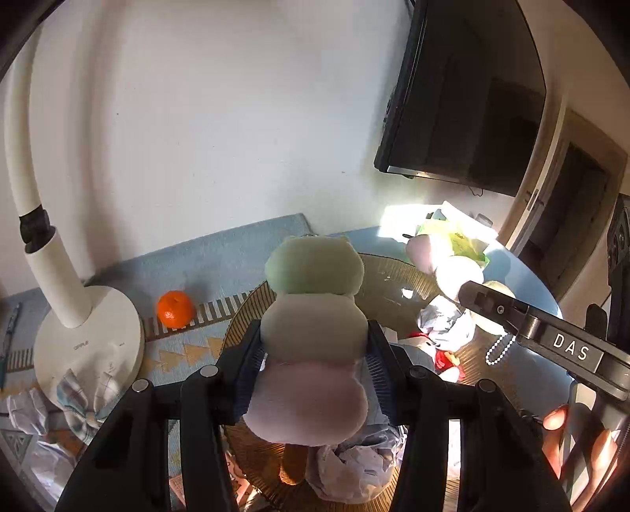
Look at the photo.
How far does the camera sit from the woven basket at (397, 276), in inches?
I'd say 10.5 inches.

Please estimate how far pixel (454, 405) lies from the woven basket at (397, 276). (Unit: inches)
About 8.5 inches.

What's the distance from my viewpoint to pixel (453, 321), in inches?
Looks like 8.2 inches.

